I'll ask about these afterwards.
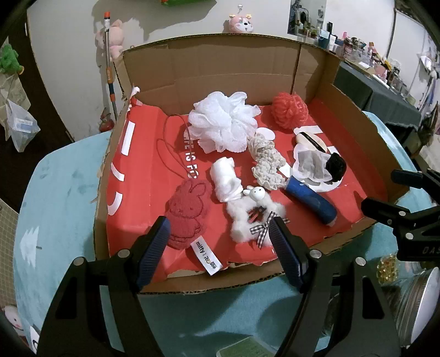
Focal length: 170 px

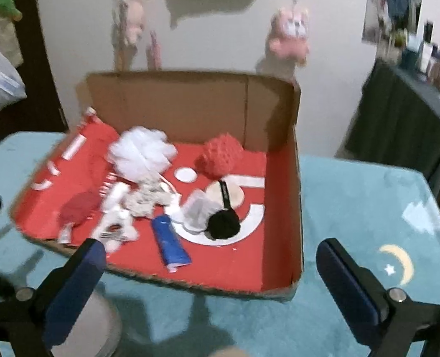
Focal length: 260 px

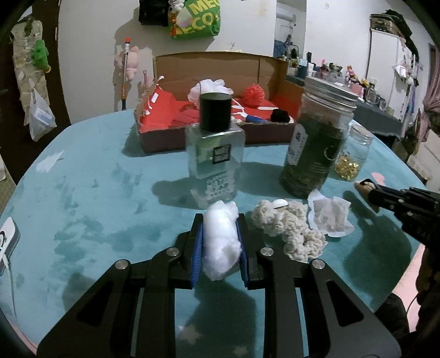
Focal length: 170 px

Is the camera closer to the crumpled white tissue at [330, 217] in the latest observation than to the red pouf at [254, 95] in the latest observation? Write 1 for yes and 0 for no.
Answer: 1
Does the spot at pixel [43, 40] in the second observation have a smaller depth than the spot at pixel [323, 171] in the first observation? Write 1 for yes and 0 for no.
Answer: 0
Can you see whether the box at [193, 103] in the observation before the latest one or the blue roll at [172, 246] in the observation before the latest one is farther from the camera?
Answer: The box
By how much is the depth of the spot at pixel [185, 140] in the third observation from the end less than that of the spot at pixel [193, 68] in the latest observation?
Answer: 13.3 cm
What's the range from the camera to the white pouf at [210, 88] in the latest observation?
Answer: 33.1 cm
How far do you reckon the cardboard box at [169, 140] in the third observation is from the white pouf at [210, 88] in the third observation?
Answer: 18.1 cm
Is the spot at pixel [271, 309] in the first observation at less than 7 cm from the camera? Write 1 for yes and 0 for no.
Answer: 0
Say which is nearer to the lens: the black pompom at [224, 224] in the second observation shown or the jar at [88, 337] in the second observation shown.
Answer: The jar
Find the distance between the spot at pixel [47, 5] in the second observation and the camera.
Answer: 97.1 cm
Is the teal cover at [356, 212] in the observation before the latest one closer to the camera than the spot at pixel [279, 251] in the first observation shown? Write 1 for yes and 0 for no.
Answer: 0
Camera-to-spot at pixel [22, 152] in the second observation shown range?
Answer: 44.8 cm
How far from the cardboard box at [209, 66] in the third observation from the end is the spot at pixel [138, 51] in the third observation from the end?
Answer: 11.0 cm
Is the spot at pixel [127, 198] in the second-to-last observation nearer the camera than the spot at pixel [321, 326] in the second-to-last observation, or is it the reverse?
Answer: The spot at pixel [321, 326] in the second-to-last observation
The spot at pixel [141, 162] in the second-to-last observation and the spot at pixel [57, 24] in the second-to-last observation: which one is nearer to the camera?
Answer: The spot at pixel [141, 162] in the second-to-last observation
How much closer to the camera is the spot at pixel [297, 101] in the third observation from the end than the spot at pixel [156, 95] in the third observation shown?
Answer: 12.7 cm
